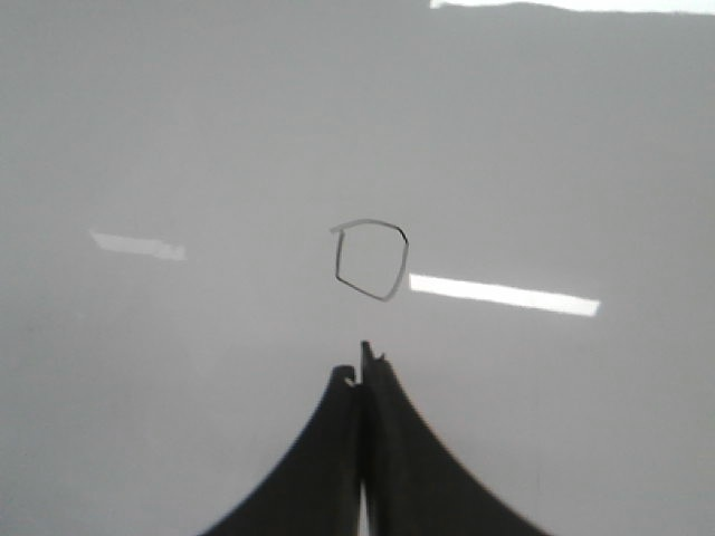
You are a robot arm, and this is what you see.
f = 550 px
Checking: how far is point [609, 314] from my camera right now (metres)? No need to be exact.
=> around 0.38 metres
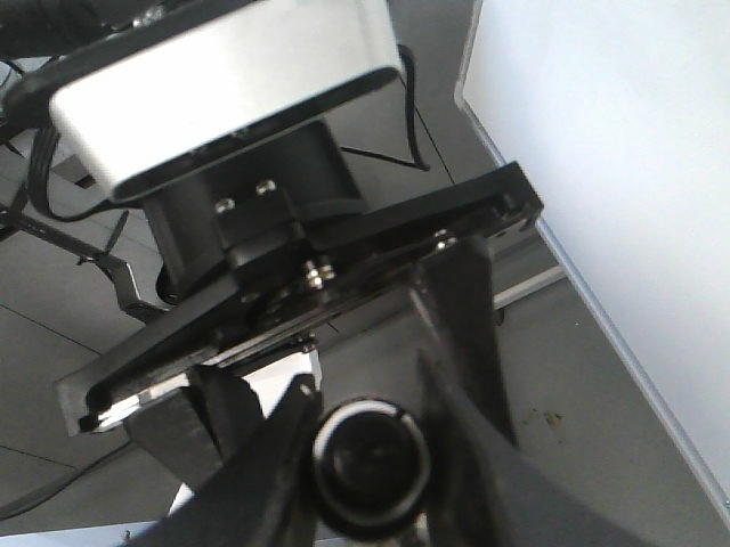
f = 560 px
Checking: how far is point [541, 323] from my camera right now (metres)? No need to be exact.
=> around 1.26 metres
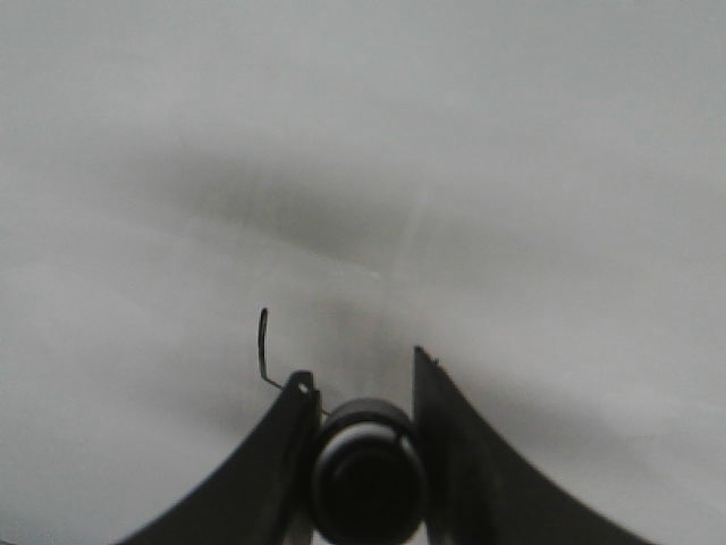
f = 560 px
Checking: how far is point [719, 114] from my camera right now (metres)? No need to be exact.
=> around 0.13 metres
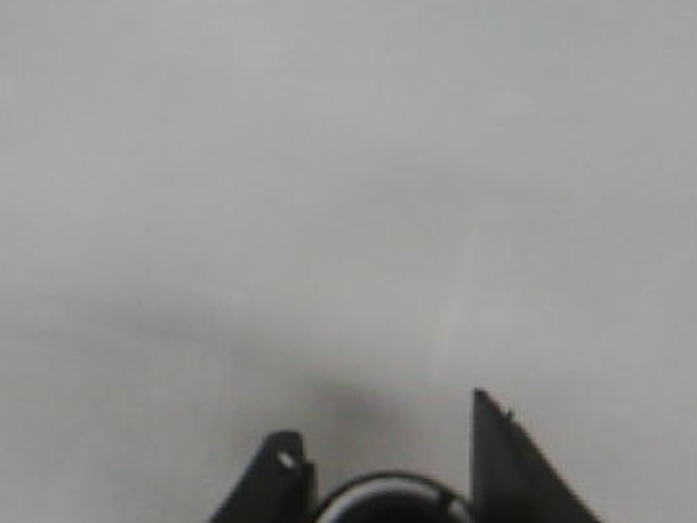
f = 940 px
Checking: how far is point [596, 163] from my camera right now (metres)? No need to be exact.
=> around 0.16 metres
